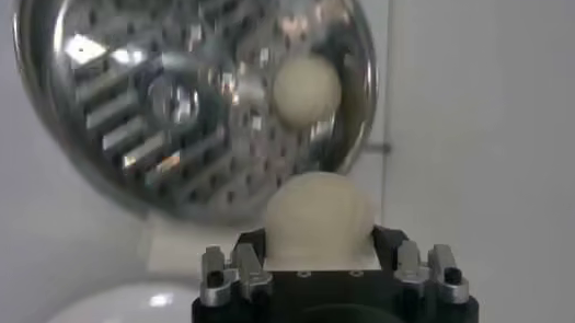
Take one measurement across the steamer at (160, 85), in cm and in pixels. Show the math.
Physical size ≈ 28.7 cm
Edge pixels: (25, 85), (376, 85)
Apparent size = 376 - 25 = 351 px
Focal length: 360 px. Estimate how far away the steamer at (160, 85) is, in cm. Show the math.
Depth = focal length · physical size / apparent size = 360 · 28.7 / 351 = 29.4 cm
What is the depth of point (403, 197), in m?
0.59
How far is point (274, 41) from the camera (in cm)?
39.9
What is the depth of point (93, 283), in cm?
41.5
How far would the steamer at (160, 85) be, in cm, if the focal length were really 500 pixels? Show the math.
Depth = focal length · physical size / apparent size = 500 · 28.7 / 351 = 40.9 cm
